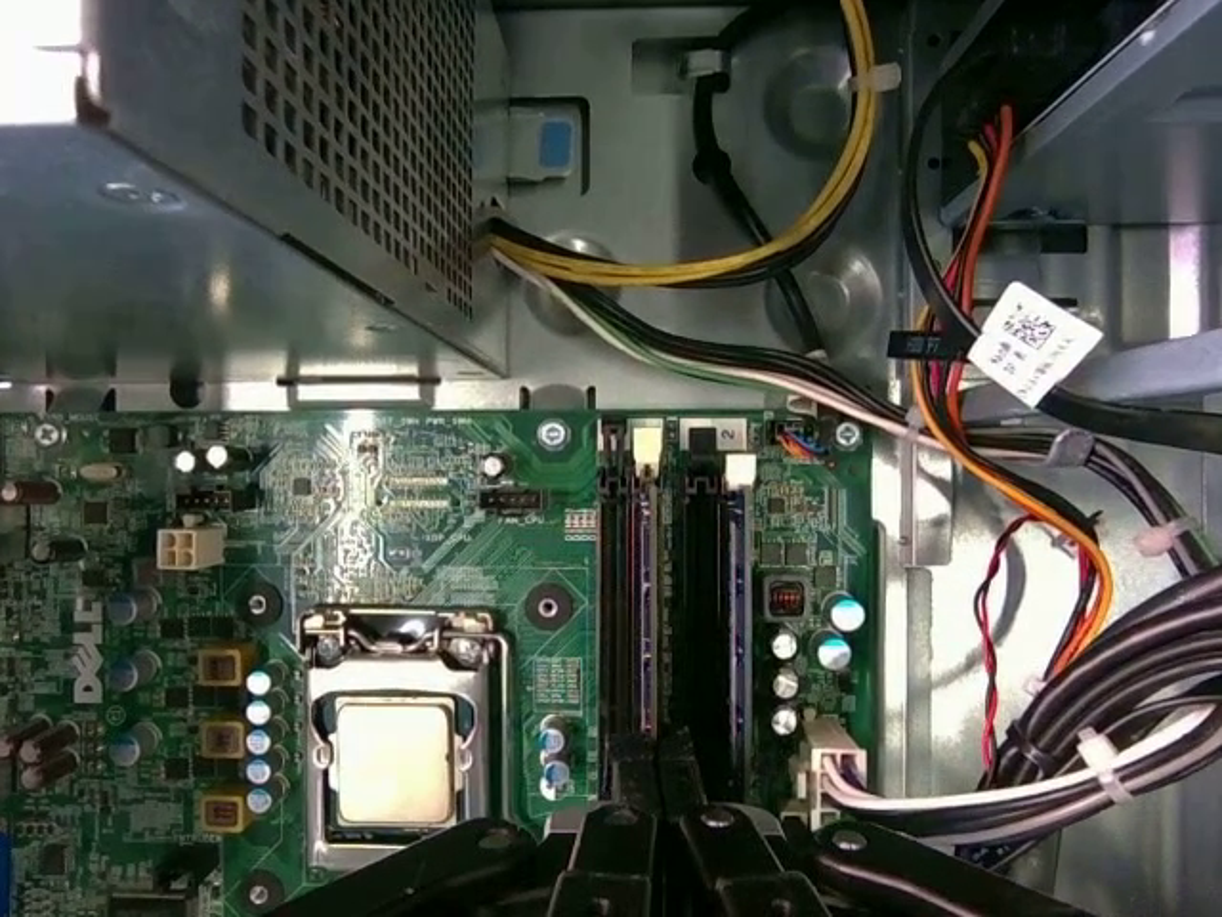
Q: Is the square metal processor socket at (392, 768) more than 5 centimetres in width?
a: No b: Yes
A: a
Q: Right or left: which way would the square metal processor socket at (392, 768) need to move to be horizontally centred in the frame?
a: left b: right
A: b
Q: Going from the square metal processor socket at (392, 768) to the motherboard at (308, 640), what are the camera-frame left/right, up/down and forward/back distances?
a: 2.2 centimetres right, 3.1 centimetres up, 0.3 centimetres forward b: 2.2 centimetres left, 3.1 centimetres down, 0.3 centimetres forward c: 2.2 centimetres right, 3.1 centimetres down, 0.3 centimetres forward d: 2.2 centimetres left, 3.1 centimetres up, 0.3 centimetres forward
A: d
